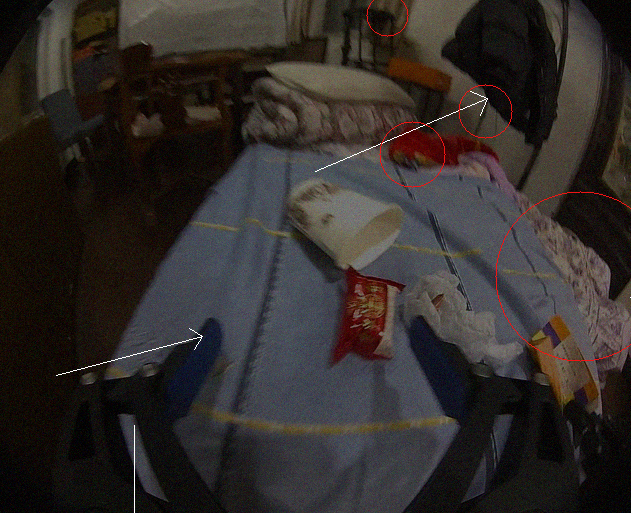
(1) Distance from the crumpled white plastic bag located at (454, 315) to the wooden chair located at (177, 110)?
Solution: 94.2 cm.
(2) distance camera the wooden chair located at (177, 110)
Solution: 64.8 cm.
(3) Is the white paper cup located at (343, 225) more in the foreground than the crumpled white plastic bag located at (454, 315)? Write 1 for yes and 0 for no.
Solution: 0
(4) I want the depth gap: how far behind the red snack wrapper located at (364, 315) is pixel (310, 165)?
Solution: 17.9 cm.
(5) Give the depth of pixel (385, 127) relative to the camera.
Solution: 96.3 cm.
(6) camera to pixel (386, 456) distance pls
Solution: 9.7 cm.
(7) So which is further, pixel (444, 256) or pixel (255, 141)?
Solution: Pixel (255, 141).
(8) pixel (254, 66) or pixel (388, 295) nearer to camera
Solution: Pixel (388, 295).
